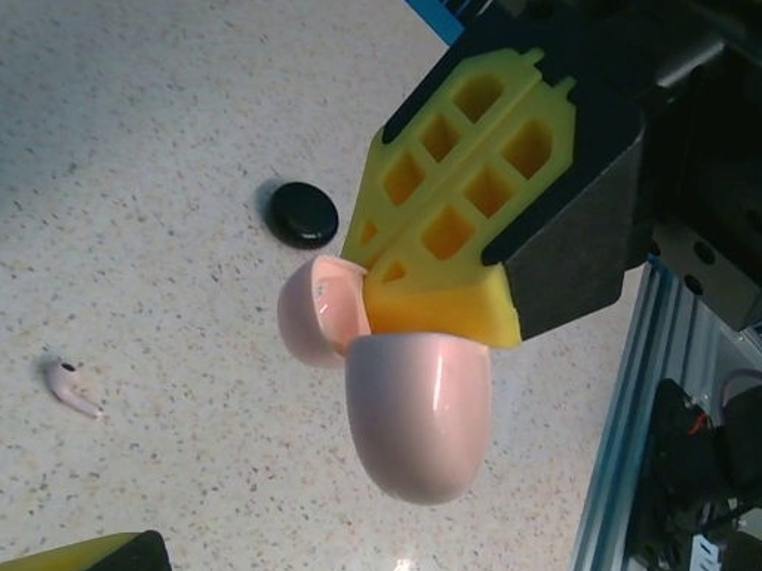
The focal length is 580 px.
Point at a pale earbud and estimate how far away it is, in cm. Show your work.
Location: (63, 377)
Edge pixels: (54, 363), (85, 414)
Apparent size = sqrt((85 - 54)**2 + (414 - 363)**2) = 60 px
Real size ~ 2.8 cm
Depth = focal length * real size / apparent size = 580 * 2.8 / 60 = 27.1 cm
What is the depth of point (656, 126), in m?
0.115
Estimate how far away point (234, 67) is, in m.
0.419
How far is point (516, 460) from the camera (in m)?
0.438
